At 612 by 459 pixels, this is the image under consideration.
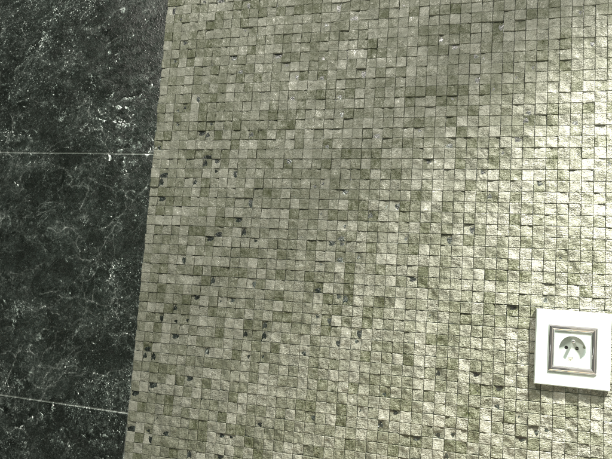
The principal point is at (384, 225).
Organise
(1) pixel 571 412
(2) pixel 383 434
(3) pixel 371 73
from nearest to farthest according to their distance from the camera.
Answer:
(1) pixel 571 412 < (2) pixel 383 434 < (3) pixel 371 73

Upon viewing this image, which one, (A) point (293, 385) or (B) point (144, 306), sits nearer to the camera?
(A) point (293, 385)

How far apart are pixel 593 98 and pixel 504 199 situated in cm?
24

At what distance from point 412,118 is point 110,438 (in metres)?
0.91

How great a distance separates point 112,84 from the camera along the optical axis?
1.18 metres

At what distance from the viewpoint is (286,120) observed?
1069 millimetres

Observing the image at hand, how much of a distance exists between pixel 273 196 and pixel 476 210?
0.41 metres

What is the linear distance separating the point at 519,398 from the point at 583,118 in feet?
1.67

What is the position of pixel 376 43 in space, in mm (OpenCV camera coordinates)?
(-16, -364, 1042)

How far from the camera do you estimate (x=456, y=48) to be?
1.01 metres

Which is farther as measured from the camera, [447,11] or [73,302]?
[73,302]

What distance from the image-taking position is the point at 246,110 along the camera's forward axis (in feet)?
3.59

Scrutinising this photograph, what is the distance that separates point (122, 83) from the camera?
1.18 meters

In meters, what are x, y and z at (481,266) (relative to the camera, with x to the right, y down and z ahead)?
(0.18, 0.07, 0.95)

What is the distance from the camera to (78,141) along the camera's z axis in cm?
119

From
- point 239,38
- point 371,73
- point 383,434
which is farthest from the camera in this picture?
point 239,38

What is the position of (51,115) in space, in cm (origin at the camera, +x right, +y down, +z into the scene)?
(-77, -26, 121)

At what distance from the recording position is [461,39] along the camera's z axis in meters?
1.00

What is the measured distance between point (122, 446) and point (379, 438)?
0.55 meters

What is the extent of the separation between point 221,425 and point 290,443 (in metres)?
0.15

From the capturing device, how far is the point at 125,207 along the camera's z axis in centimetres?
114

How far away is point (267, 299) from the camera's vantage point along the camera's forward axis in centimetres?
104

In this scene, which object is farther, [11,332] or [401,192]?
[11,332]
